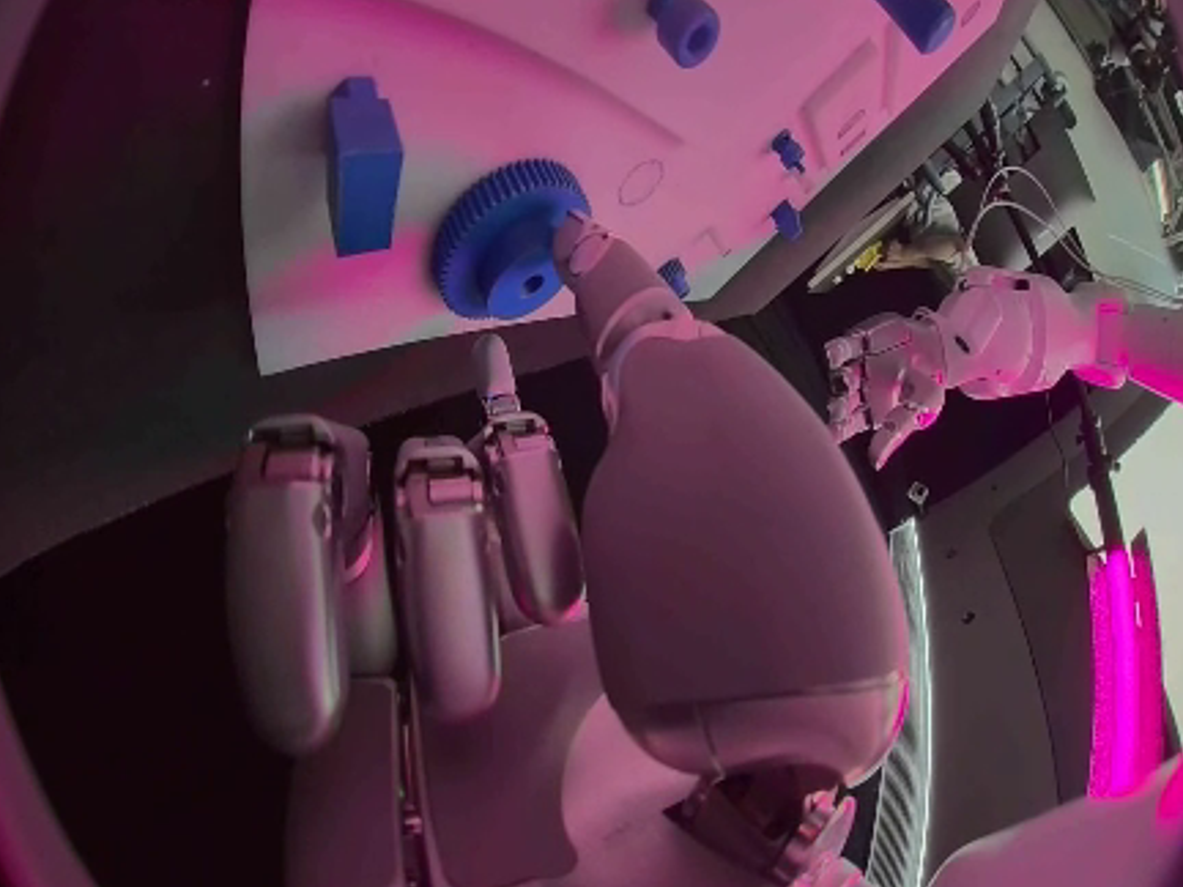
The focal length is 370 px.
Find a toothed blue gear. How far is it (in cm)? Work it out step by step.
Position in the image: (491, 253)
Endpoints: (476, 316), (537, 160)
Size in the image = sqrt((537 - 476)^2 + (316 - 160)^2) = 168 px
Real size: about 5.2 cm
Depth = focal length * real size / size in the image = 370 * 5.2 / 168 = 11.5 cm
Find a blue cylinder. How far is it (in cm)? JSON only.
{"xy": [688, 26], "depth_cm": 6.1}
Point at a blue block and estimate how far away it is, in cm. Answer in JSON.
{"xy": [362, 149], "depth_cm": 5.2}
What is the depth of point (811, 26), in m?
0.101
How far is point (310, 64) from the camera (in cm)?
4.9
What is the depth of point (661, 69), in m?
0.089
